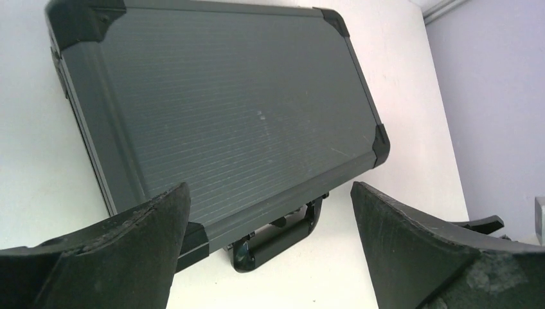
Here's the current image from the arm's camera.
Operator: Report the depth value at the spot at (x=367, y=138). Answer in centimeters. Round it.
Robot: About 34 cm
Operator: closest to cam between the spot at (x=472, y=241) and the spot at (x=204, y=90)?
Robot: The spot at (x=472, y=241)
Operator: What's the distance from my viewpoint to the spot at (x=426, y=177) (centimeters)? Round it.
Robot: About 59 cm
